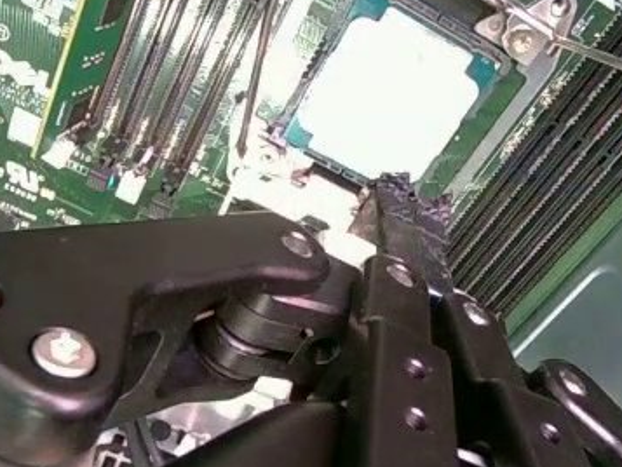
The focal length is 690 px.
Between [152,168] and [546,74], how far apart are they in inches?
4.87

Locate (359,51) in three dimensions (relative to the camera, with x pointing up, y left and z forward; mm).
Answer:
(51, -14, 198)

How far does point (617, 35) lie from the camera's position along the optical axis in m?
0.196

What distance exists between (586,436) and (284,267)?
0.178ft

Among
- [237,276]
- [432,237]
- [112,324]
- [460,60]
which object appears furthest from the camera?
[460,60]

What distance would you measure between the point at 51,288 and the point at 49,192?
17.8 cm

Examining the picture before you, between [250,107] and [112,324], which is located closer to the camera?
[112,324]

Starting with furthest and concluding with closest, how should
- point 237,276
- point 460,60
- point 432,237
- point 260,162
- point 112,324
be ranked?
1. point 260,162
2. point 460,60
3. point 432,237
4. point 237,276
5. point 112,324

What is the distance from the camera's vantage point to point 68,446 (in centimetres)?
7.0

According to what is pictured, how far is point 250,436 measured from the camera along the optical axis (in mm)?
77

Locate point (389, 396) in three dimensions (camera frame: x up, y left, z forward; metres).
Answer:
(-0.020, -0.010, 0.083)

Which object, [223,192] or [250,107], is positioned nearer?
[250,107]

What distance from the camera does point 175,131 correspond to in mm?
223

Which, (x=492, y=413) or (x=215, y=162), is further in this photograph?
(x=215, y=162)

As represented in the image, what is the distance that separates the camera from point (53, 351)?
70mm

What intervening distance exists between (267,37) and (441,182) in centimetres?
7.1

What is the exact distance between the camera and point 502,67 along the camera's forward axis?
200 millimetres

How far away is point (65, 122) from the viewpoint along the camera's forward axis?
0.666 ft

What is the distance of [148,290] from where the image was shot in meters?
0.088

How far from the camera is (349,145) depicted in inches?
8.46

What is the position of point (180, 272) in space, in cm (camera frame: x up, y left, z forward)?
(-0.5, 1.8, 9.4)

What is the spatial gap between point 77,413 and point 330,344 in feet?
0.182

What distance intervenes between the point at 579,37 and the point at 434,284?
10.7cm
